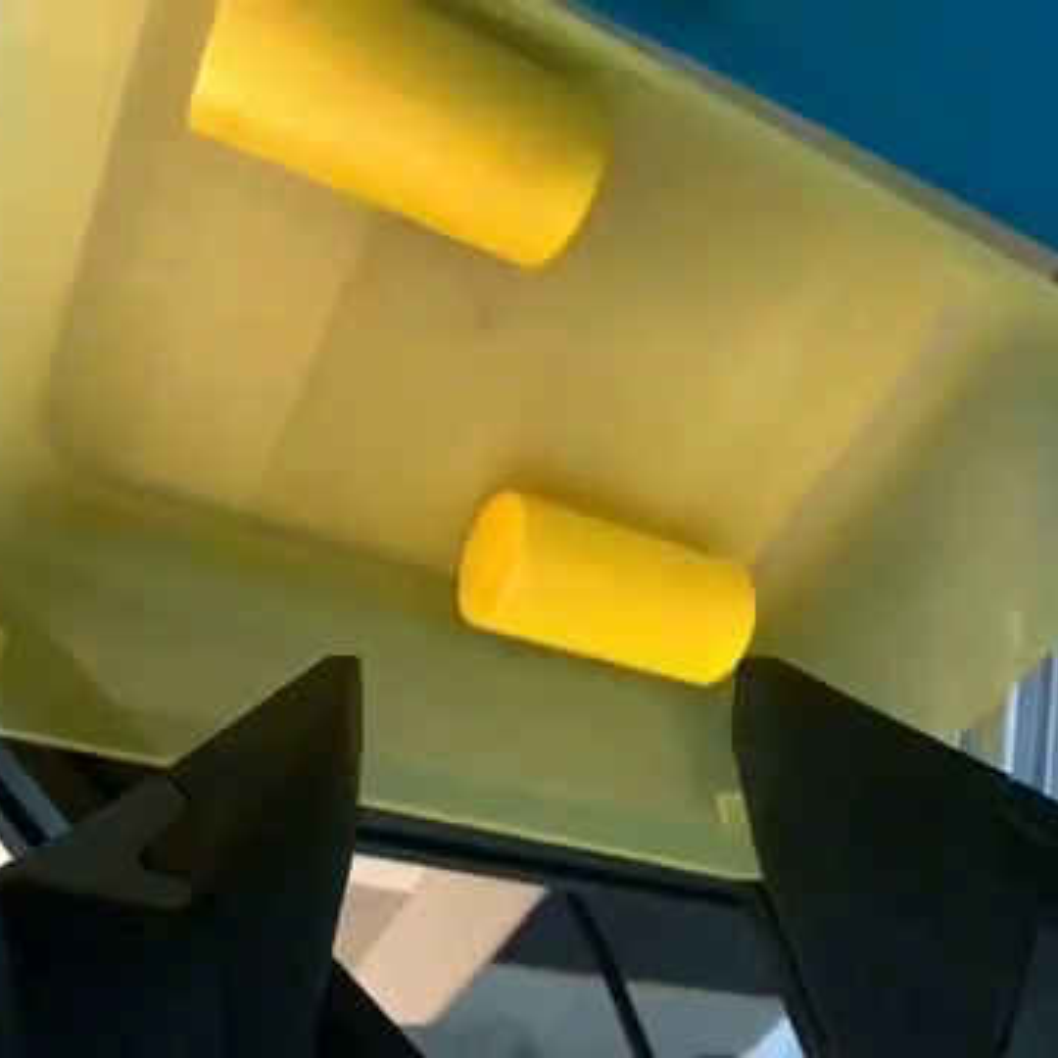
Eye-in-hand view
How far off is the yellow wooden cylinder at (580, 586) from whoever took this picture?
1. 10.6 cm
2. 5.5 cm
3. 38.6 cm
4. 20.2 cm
4

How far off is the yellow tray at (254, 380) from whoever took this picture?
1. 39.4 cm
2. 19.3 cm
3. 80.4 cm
2

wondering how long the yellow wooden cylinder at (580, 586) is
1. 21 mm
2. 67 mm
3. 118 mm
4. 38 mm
2

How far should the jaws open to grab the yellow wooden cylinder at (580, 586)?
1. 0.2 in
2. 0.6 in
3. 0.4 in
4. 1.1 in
4

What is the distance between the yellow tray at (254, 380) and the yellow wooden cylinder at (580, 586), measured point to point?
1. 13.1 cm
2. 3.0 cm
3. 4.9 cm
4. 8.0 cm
4

